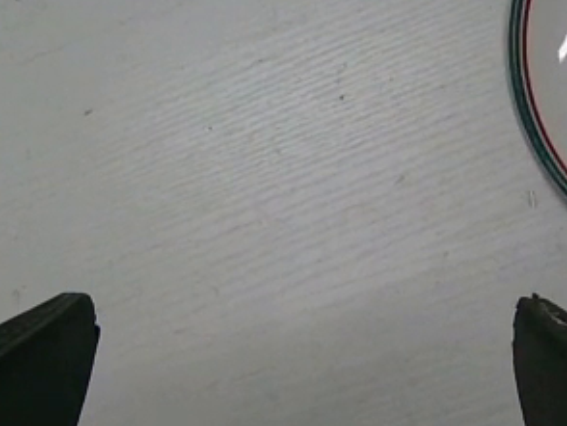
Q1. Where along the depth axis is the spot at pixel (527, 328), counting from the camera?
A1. Depth: 136 mm.

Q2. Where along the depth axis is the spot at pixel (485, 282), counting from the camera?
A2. Depth: 275 mm.

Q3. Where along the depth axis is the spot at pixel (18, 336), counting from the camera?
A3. Depth: 121 mm.

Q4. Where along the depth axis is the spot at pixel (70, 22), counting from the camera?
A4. Depth: 304 mm.

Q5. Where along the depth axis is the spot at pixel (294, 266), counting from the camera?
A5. Depth: 283 mm.

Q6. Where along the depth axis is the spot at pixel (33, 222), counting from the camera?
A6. Depth: 294 mm.

